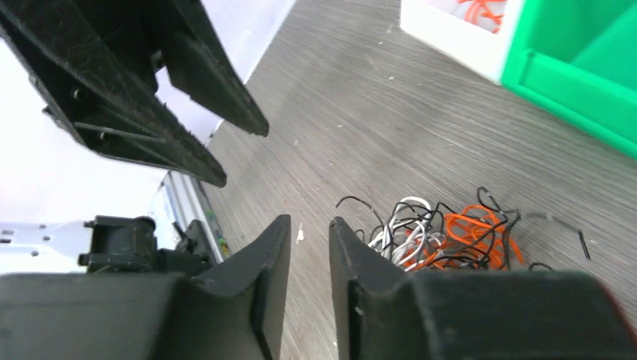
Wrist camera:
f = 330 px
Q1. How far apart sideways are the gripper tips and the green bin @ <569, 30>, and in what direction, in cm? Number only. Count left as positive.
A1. -15.9

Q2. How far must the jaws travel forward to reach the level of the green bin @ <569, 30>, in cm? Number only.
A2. 11.5

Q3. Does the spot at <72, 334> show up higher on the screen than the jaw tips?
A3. no

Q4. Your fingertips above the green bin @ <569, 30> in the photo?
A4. no

